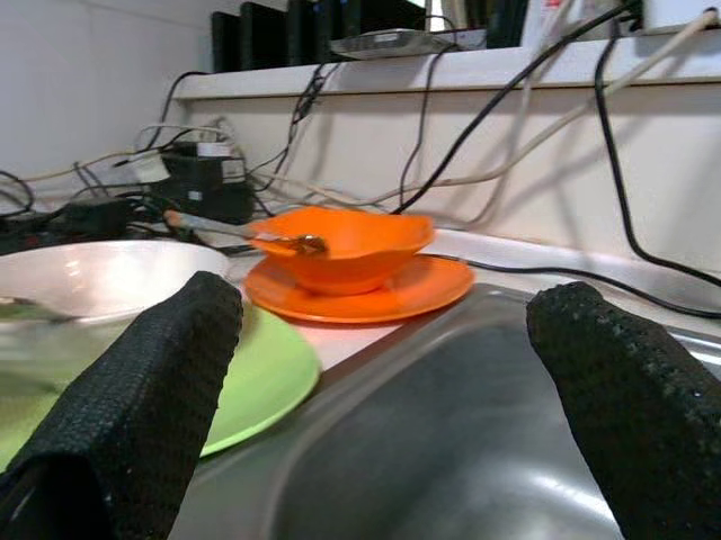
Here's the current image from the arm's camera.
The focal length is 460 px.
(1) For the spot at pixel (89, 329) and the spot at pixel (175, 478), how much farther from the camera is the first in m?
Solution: 0.144 m
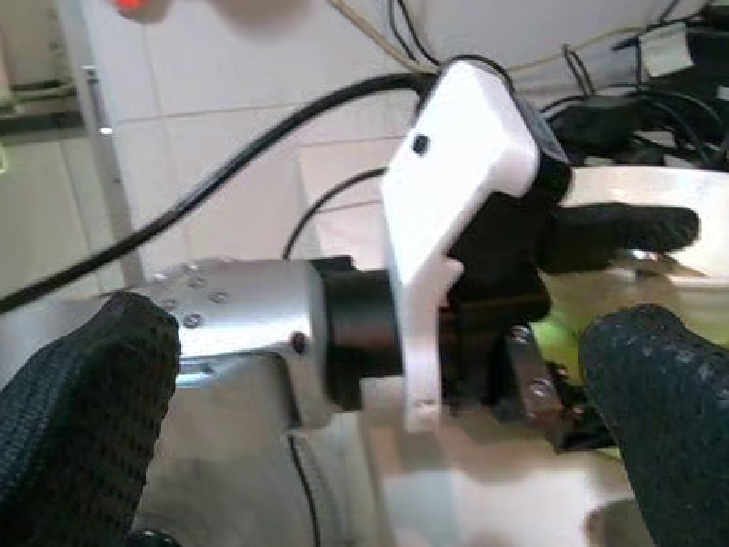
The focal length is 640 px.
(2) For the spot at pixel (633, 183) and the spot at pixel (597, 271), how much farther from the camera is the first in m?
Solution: 0.123 m
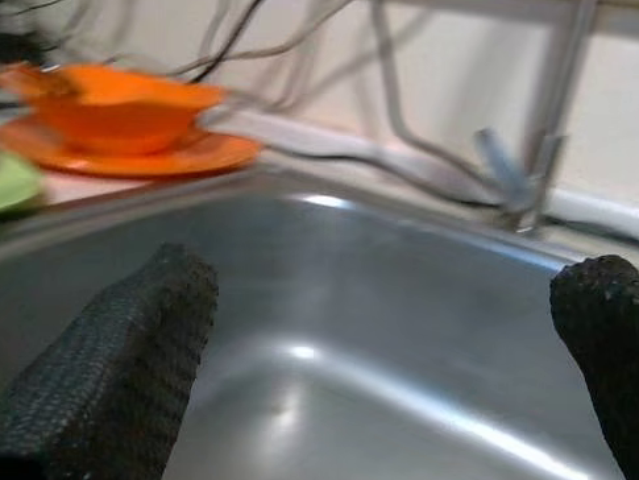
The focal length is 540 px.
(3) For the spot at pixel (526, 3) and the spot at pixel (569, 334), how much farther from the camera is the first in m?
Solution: 0.366 m
